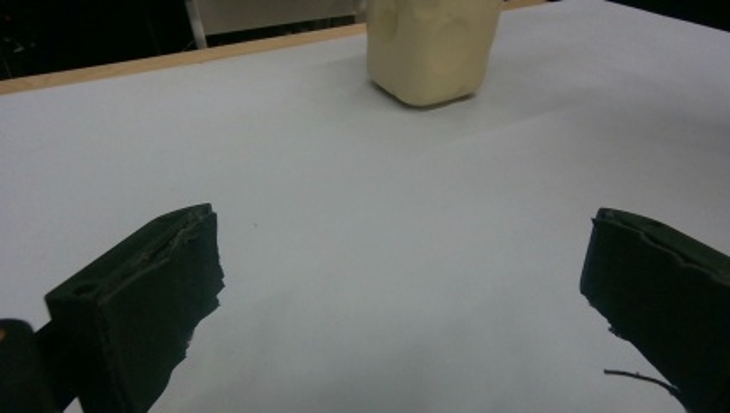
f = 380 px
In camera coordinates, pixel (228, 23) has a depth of 1.53 m.
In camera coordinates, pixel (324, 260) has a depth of 0.19 m.
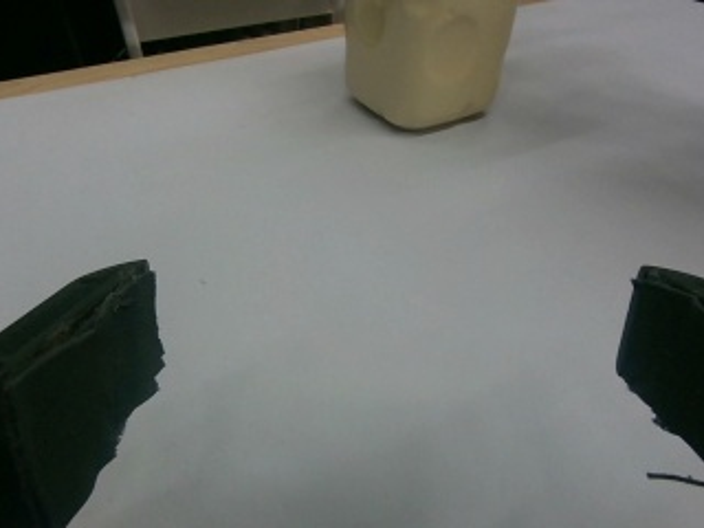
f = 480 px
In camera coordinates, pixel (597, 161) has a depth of 0.28 m.
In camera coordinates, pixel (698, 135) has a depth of 0.31 m.
